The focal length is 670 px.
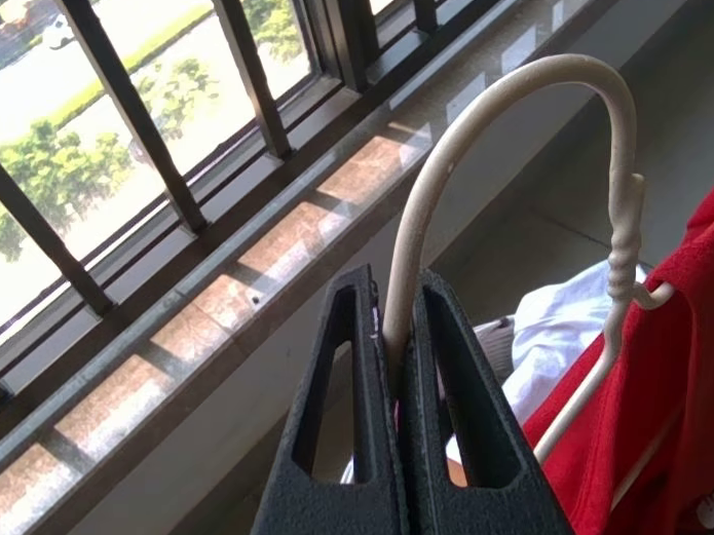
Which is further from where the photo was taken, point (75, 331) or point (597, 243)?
point (597, 243)

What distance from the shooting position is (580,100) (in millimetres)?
1081

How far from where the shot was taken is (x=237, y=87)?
0.729 meters

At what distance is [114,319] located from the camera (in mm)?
671

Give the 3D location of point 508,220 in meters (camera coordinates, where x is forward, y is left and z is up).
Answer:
(1.053, -0.234, 0.072)

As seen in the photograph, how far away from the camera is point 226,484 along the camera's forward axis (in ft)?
2.602

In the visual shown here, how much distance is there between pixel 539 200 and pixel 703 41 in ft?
1.491

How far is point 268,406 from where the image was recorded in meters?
0.783

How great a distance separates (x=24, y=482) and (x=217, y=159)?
1.297 ft

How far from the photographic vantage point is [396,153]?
81.4 centimetres

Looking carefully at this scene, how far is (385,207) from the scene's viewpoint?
2.602ft

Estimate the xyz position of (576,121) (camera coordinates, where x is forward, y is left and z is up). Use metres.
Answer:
(1.092, -0.348, 0.230)

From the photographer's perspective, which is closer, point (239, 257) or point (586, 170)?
point (239, 257)

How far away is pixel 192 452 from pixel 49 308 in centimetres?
21.4

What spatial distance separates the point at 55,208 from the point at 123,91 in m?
0.134

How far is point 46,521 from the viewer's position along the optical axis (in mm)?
623

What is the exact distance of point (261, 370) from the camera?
0.746 m

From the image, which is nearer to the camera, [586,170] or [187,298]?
[187,298]

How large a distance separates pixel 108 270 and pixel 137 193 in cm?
8.5

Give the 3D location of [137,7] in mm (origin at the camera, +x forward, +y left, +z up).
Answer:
(615, 200, 236)

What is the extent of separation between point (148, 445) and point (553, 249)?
0.651 metres
